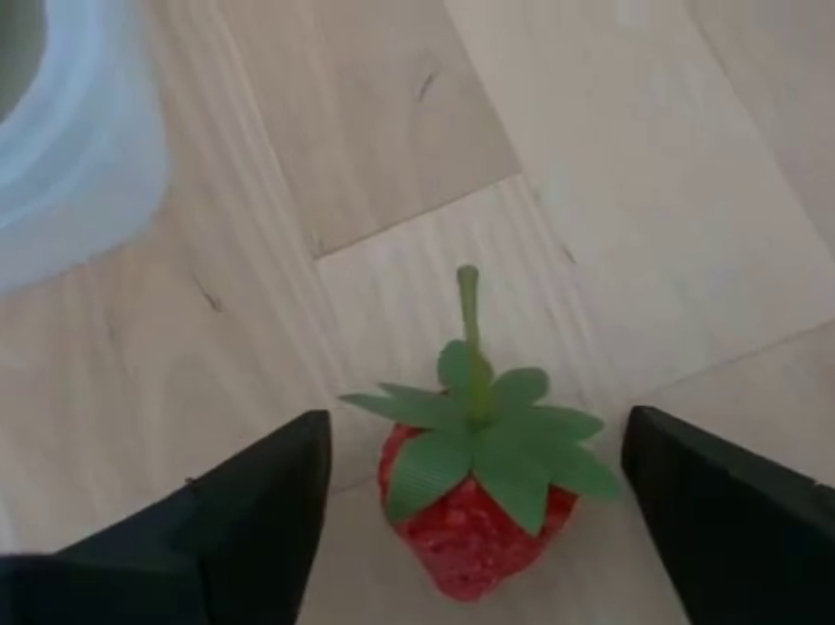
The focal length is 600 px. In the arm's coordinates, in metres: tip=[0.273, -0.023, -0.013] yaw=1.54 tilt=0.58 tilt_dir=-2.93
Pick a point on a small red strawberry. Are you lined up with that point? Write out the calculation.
Small red strawberry: at (474, 503)
Spot straight below the gripper: (478, 431)
Error right in the image ≈ 0.000 m
Error up in the image ≈ -0.011 m
Image right, in the arm's axes = (cos(yaw), sin(yaw)) = (cos(1.54), sin(1.54)) = (0.031, 1.000)
Image up, in the arm's axes = (-sin(yaw), cos(yaw)) = (-1.000, 0.031)
Move = error right × image right + error up × image up = 0.000 × (0.031, 1.000) + (-0.011) × (-1.000, 0.031) = (0.011, 0.000) m
Goal = tip + move = (0.273, -0.023) + (0.011, 0.000) = (0.284, -0.023) m
Length of the move = √(0.011² + 0.000²) = 0.011 m
Lined up (within 0.02 m)? 0.011 < 0.02, so yes
